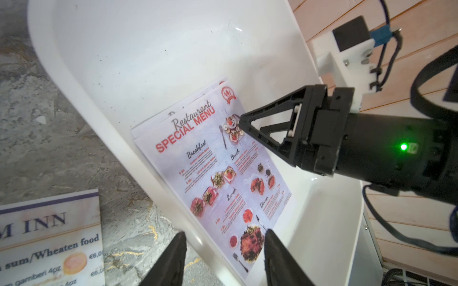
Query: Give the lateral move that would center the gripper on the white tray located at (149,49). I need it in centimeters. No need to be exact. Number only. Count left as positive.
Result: +8
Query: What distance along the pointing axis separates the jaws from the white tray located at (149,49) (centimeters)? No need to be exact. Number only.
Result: 12
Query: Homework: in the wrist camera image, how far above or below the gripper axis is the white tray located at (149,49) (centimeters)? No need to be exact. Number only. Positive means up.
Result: +10
